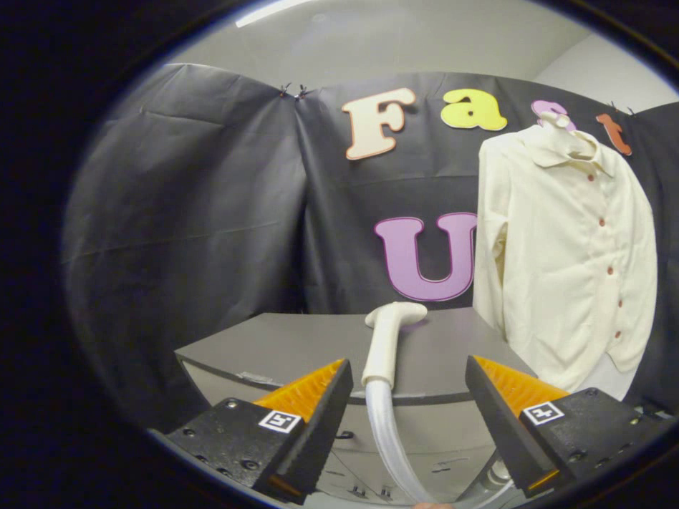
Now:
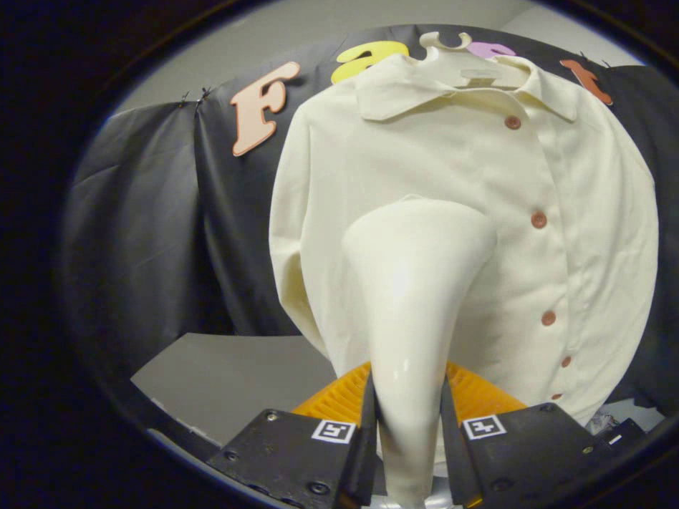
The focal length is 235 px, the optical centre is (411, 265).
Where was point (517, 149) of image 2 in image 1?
[593, 190]
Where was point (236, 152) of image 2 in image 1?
[350, 155]
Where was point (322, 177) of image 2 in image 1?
[519, 187]
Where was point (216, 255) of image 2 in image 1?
[311, 242]
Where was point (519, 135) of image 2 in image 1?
[593, 184]
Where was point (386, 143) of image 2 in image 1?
[546, 179]
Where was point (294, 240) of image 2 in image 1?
[503, 216]
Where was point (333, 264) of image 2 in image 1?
[527, 230]
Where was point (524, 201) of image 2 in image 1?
[596, 213]
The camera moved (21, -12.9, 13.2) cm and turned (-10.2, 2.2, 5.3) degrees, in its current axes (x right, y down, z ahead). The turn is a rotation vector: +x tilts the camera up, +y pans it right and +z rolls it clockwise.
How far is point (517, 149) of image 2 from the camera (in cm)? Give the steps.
Same point in image 1: (593, 190)
Lens distortion: too large to triangulate
Depth by eye ≈ 14.7 cm
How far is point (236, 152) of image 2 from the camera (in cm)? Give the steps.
Same point in image 1: (350, 155)
Lens distortion: too large to triangulate
Depth by eye ≈ 41.8 cm
